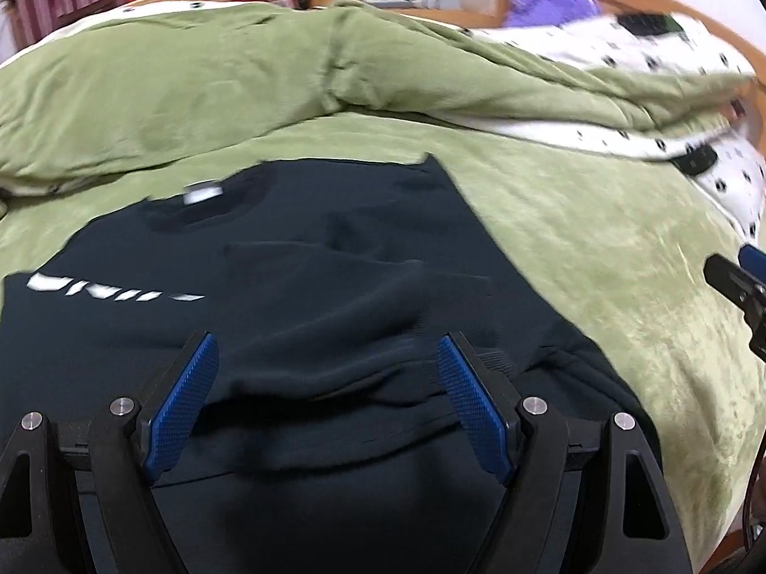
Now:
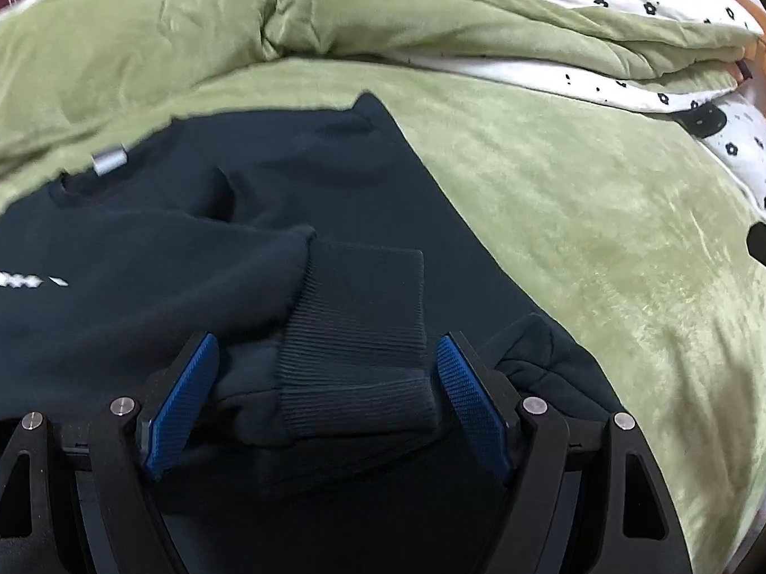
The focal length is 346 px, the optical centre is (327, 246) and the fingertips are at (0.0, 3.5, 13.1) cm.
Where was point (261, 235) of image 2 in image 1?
[385, 265]
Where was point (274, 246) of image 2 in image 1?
[407, 273]
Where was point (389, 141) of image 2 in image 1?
[451, 196]
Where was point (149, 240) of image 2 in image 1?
[307, 266]
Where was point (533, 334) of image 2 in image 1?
[561, 331]
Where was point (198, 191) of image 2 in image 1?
[318, 229]
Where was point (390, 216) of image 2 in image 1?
[459, 254]
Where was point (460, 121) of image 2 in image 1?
[497, 178]
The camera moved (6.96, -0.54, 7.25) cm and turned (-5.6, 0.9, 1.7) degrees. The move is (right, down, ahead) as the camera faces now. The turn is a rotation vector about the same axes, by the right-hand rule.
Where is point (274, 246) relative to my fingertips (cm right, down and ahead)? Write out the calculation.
In image 1: (407, 273)
Lens distortion: small
Without the rotation = (407, 273) rotated by (5.6, -0.9, -1.7) degrees = (401, 237)
Shift in x = 401 - 274 = 127 px
Pixels from centre = 401 - 327 = 74 px
Depth = (focal length * move right - pixels from centre * move ahead) / shift = (346 * 6.96 - 74 * 7.25) / 127 = (2408.16 - 536.5) / 127 = 1871.66 / 127 = 14.7 cm
Right of the camera = (x - centre x) * depth / focal length = (274 - 327) * 14.7 / 346 = -2.3 cm
Down from the camera = (y - centre y) * depth / focal length = (246 - 246) * 14.7 / 346 = 0.0 cm
Offset = (right, down, depth) - fingertips = (-2.3, 0.0, 14.7) - (0.0, 3.5, 13.1) = (-2.3, -3.5, 1.6) cm
Would closing now pinch that exact spot? no
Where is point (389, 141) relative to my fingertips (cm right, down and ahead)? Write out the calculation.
In image 1: (451, 196)
Lens distortion: too large to triangulate
Depth by eye ~ 24.5 cm
Right of the camera ~ 4.6 cm
Down from the camera ~ -7.7 cm
Offset = (right, down, depth) - fingertips = (4.6, -7.7, 24.5) - (0.0, 3.5, 13.1) = (4.6, -11.2, 11.4) cm
Would closing now pinch that exact spot? no
